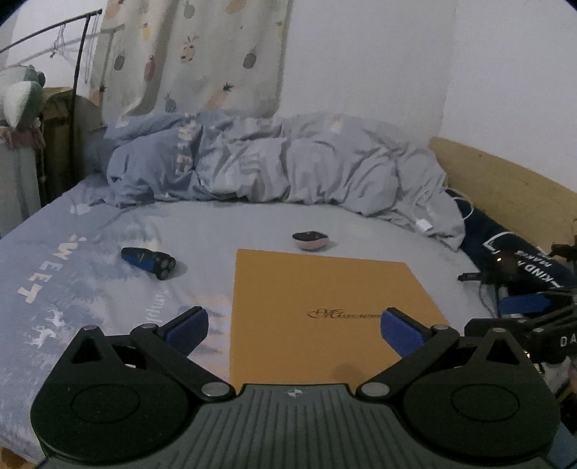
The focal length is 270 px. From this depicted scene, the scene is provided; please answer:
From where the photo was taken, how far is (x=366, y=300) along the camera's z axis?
1.177 feet

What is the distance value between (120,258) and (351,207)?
32.22 inches

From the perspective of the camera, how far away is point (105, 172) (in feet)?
3.036

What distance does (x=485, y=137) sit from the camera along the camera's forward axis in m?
1.102

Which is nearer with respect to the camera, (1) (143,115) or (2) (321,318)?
(2) (321,318)

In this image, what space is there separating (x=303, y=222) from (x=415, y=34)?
147.9 cm

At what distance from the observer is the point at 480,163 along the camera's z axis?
3.684ft

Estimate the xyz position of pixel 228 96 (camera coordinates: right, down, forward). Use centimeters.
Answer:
(-36.6, -79.5, 122.6)

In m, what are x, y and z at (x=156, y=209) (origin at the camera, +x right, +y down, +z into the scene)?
(-0.449, -0.121, 0.766)

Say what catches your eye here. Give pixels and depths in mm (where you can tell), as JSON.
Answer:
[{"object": "crumpled blue-grey duvet", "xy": [273, 162], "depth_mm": 957}, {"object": "dark bag", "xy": [519, 260]}, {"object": "flat orange box", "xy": [318, 309], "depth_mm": 328}]

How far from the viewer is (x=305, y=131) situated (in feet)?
3.962

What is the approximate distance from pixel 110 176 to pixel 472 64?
198.4 cm

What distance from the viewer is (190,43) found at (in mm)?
1040

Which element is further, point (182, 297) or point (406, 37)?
point (406, 37)

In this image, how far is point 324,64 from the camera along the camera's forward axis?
4.028 feet

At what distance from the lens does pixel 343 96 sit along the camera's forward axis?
1.328 metres

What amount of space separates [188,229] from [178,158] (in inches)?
13.97

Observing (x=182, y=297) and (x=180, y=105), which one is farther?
(x=180, y=105)
